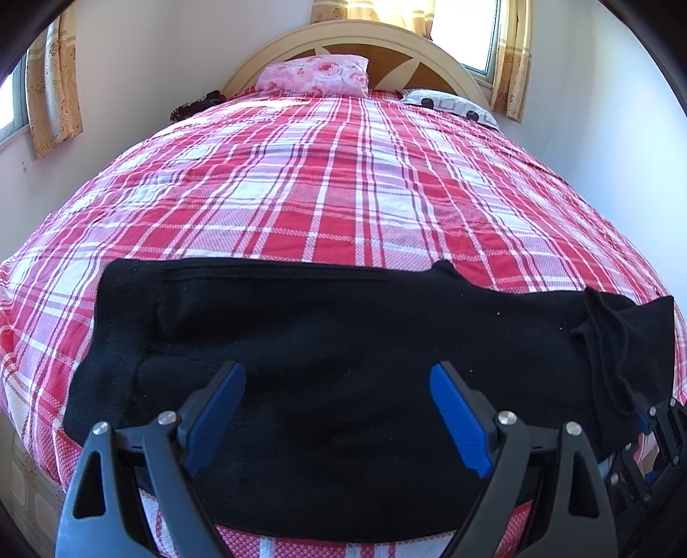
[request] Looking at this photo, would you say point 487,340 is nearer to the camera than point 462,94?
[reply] yes
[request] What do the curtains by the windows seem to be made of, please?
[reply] They seem to be made of fabric.
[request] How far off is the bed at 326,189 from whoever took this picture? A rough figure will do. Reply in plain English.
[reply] The bed at 326,189 is at a depth of 11 in.
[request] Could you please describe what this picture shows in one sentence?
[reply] A black garment lies spread across a bed with a red and white plaid cover, with two gripper jaws with blue pads in the foreground.
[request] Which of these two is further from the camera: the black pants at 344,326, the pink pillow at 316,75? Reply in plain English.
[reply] From the camera's viewpoint, the farther of the black pants at 344,326 and the pink pillow at 316,75 is the pink pillow.
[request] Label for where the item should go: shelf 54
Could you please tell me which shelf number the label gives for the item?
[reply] Shelf 54
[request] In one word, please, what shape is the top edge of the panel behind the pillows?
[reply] Arched
